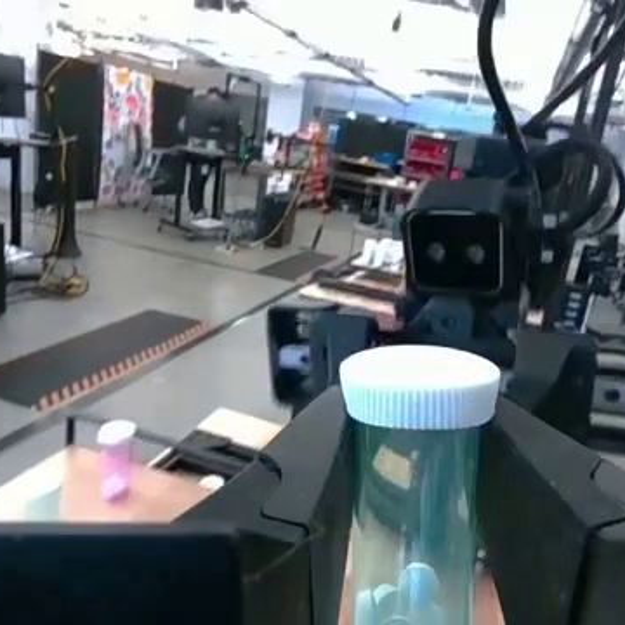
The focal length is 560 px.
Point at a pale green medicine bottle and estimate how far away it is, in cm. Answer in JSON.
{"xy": [421, 389], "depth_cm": 8.7}
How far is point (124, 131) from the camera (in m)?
5.629
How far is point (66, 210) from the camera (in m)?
4.295
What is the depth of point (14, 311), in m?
3.404
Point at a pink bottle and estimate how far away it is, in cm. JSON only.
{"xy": [115, 433], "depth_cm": 46.5}
